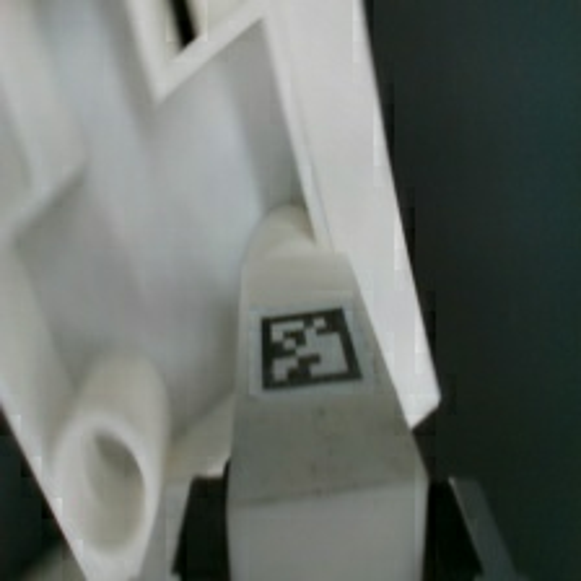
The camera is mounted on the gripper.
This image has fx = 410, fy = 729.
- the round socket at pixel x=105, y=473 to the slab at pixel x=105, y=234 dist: 5.0 centimeters.
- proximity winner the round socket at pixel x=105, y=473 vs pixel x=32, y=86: Pixel x=32, y=86.
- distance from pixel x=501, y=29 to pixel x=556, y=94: 2.6 centimeters.
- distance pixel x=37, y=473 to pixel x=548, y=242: 18.9 centimeters.
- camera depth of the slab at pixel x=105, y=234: 14.4 centimeters.
